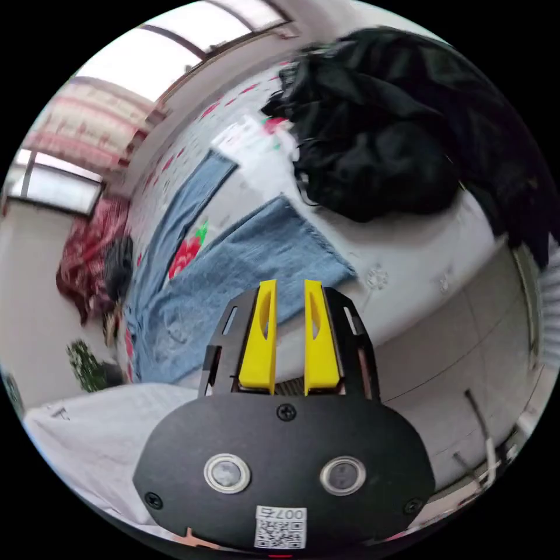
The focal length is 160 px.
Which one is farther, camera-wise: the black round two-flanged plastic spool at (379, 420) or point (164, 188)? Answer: No black round two-flanged plastic spool in this image.
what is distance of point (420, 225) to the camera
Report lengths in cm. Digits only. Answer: 20.4
